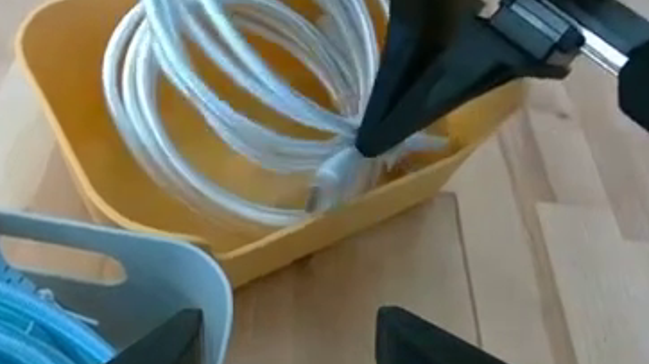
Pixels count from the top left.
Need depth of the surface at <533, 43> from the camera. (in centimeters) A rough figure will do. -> The depth is 20 cm.
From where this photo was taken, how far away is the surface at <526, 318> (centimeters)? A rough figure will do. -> That's 29 cm.
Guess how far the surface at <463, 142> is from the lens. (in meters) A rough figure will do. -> Roughly 0.30 m.
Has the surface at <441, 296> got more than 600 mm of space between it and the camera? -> No
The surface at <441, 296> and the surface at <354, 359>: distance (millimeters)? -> Roughly 59 mm.
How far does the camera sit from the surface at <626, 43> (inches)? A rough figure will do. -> Estimated at 8 in.
